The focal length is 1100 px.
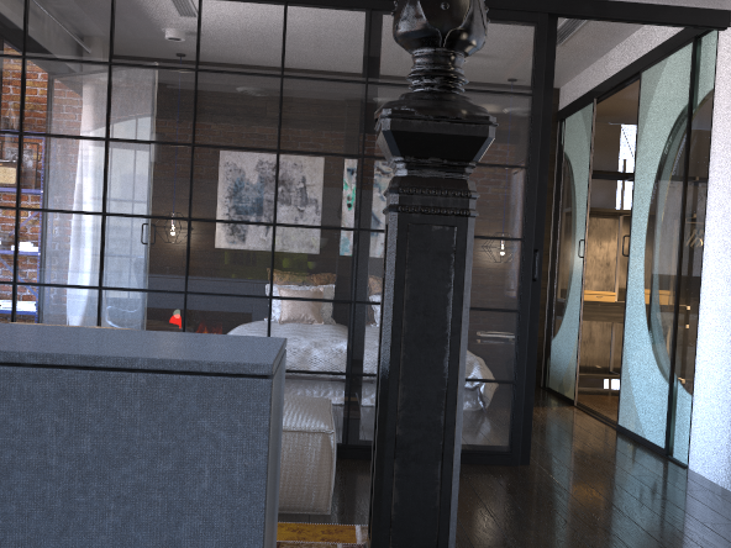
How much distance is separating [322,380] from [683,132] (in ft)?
8.44

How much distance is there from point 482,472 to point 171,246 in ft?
6.40

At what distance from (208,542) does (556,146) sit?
28.5 ft

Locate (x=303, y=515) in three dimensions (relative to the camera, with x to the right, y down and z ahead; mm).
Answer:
(-247, 958, 4326)

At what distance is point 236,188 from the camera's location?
5.64m

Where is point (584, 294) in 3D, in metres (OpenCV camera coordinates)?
(1.91, 0.18, 9.48)

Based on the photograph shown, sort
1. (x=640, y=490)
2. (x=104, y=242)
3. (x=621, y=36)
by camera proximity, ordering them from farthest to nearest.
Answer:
(x=621, y=36), (x=104, y=242), (x=640, y=490)

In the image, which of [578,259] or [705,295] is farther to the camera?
[578,259]

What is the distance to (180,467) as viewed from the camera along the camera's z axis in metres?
1.64

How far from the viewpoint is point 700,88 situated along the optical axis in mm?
6183

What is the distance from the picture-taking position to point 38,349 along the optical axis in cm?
167

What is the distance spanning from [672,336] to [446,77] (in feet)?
15.3

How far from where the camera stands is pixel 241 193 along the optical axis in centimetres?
564

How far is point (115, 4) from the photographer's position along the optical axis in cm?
561

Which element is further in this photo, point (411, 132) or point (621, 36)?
point (621, 36)

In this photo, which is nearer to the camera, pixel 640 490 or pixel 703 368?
pixel 640 490

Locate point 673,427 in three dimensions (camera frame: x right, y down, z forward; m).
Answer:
(1.79, 0.89, 6.25)

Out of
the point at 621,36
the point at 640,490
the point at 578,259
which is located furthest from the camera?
the point at 578,259

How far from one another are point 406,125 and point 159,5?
4.02 metres

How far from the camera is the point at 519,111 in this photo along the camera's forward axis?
5.69 metres

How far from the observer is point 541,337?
32.7 ft

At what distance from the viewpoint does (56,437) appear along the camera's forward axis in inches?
64.3

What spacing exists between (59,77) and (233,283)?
1337 millimetres
